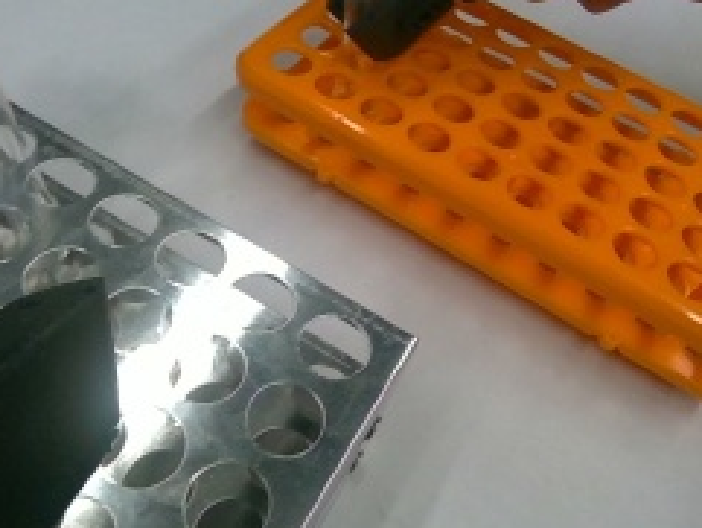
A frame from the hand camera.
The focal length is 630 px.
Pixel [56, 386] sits seven centimetres from the camera.
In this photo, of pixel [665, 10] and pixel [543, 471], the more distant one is pixel [665, 10].
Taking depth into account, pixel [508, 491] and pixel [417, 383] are five centimetres apart.
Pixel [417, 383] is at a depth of twenty-five centimetres.
